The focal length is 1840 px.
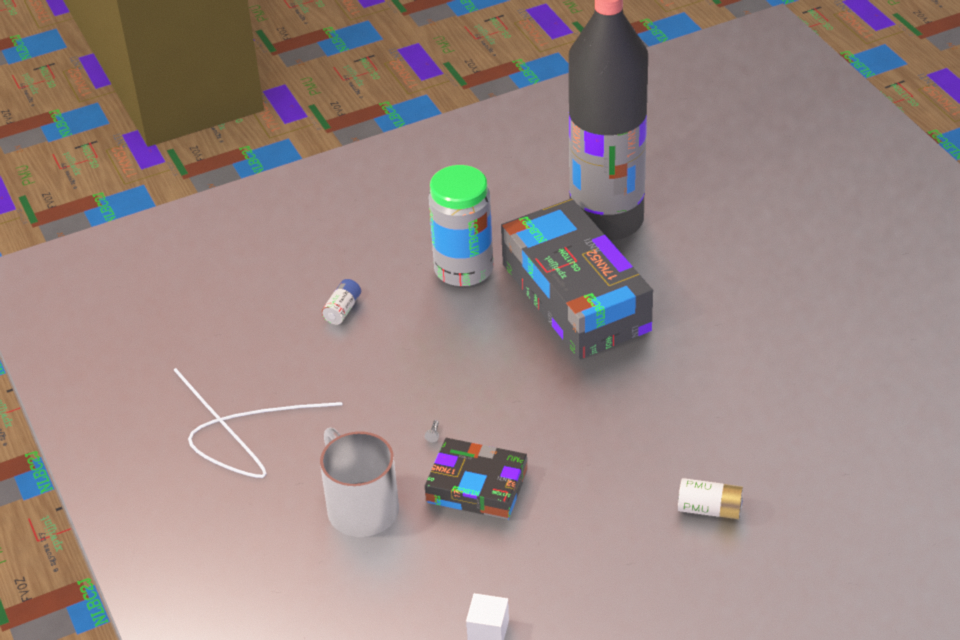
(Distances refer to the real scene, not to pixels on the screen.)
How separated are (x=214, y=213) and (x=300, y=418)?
1.206 ft

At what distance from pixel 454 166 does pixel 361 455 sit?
1.231 feet

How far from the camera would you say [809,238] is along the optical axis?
2.14m

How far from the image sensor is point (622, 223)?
213.4cm

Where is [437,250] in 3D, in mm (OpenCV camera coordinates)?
(-48, -78, 2074)

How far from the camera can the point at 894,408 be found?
1.94 meters

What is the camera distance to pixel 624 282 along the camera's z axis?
2.00 meters

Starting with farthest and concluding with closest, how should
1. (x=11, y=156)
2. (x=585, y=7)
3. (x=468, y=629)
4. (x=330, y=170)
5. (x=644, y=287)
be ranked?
(x=585, y=7) > (x=11, y=156) > (x=330, y=170) > (x=644, y=287) > (x=468, y=629)

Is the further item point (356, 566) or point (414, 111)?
point (414, 111)

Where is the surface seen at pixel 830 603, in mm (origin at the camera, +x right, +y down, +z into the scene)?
(335, 271, 1755)

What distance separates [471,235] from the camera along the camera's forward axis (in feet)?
6.70

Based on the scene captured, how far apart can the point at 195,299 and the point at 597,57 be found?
1.756ft

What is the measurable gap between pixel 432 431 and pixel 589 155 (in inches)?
14.89

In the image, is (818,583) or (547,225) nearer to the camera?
(818,583)

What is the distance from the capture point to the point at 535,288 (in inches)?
80.82

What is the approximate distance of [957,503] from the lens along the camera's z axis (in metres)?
1.84

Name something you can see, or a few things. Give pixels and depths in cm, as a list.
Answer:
- battery (341,301): 205.5 cm
- jar (461,225): 203.0 cm

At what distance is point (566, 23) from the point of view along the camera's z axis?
400.2 centimetres
